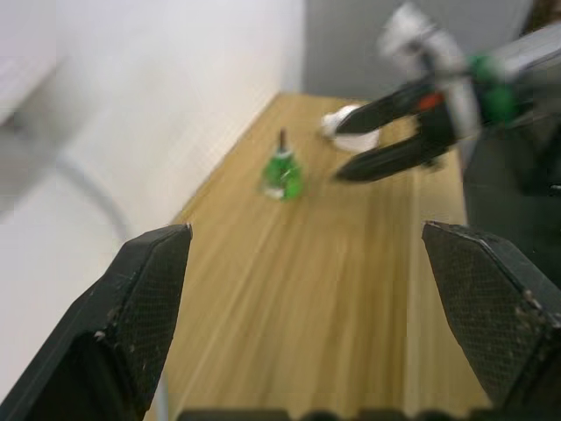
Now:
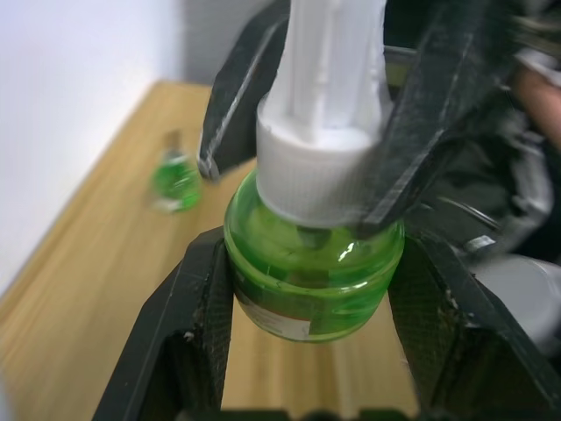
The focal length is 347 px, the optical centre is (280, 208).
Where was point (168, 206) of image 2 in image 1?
[276, 193]
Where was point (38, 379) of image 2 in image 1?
hidden
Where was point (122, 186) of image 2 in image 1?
[240, 176]
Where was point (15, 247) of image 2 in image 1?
[161, 213]
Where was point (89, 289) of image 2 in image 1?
[207, 252]
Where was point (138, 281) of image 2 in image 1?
[243, 251]
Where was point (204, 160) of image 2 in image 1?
moved
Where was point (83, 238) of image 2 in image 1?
[207, 213]
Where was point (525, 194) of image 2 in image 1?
out of view
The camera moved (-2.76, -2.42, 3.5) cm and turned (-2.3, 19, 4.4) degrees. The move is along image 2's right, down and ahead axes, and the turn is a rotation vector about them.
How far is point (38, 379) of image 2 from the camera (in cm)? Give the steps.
Same point in image 1: hidden, so can't triangulate
Estimated depth ≈ 22.2 cm
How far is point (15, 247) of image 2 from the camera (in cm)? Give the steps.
Same point in image 1: (161, 213)
Lens distortion: small
Corrected for the turn = (161, 213) rotated by (2.3, -19, -4.4) degrees = (10, 215)
Shift in y = 215 - 247 = -32 px
Pixels from centre = 215 - 208 = 7 px
Depth = (focal length · move down - pixels from centre · move ahead) / shift = (347 · (-2.42) - 7 · 3.5) / (-32) = (-839.74 - 24.5) / (-32) = -864.24 / (-32) = 27.0 cm
